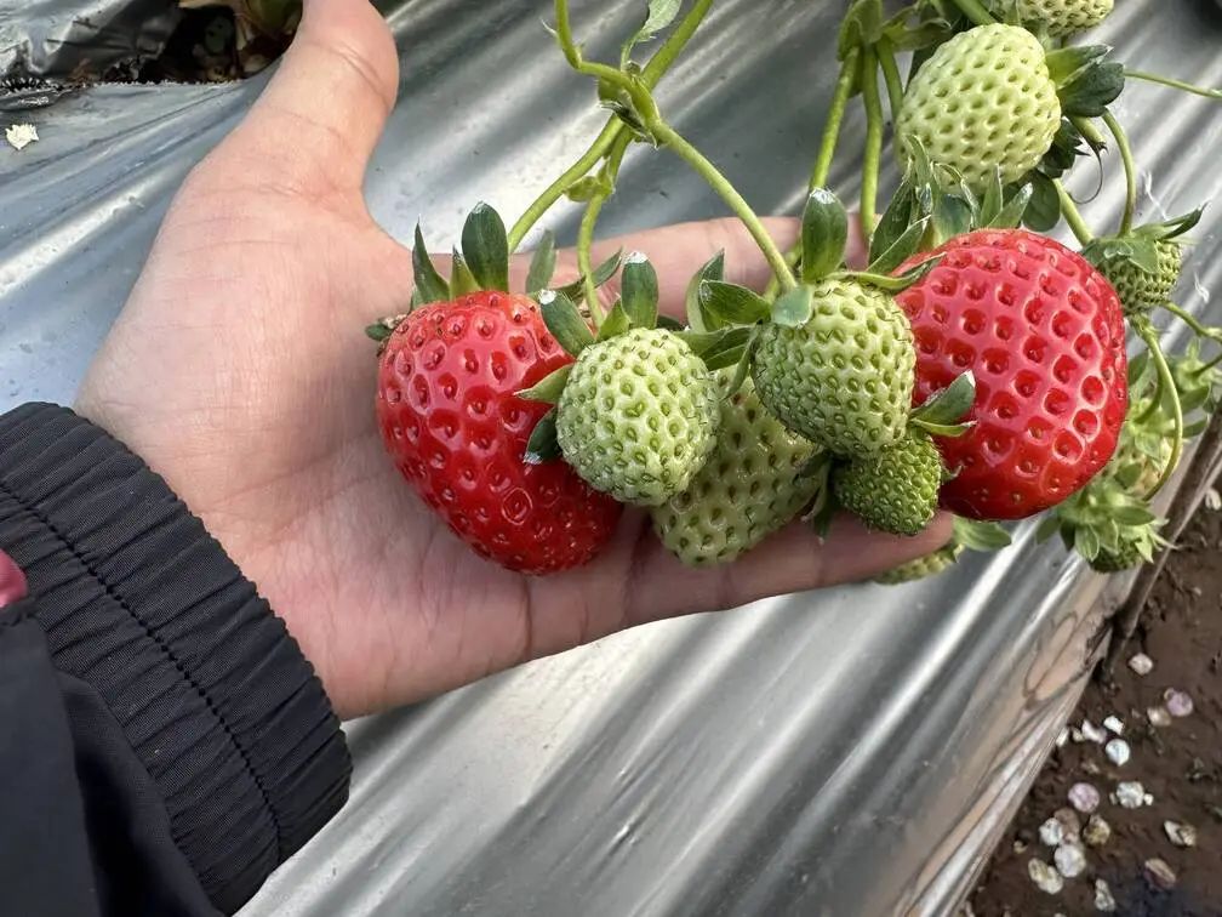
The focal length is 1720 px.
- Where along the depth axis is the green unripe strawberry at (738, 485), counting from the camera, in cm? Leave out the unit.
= 28.6
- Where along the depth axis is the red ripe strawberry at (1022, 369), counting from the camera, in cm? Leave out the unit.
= 27.3
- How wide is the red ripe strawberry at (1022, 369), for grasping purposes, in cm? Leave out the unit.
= 4.5
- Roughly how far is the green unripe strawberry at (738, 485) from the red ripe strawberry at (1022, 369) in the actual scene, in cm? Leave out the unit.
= 5.0
